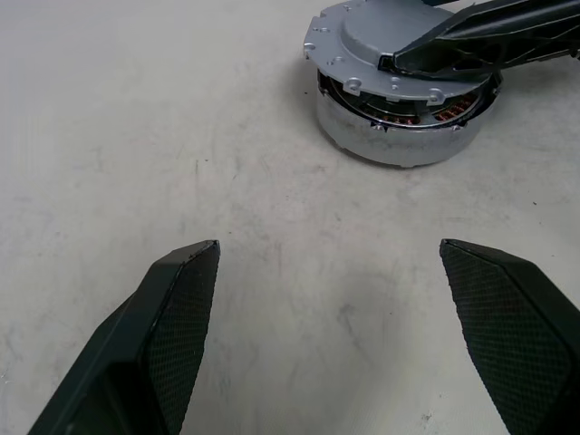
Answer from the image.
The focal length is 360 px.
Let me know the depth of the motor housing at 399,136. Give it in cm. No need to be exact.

The camera is 15 cm from the motor housing at 399,136.

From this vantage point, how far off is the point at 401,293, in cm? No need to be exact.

Somewhere near 14 cm.

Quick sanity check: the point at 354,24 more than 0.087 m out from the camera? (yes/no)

yes

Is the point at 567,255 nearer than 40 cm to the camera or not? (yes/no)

yes

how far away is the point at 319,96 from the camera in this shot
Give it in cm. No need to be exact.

It's about 17 cm away.

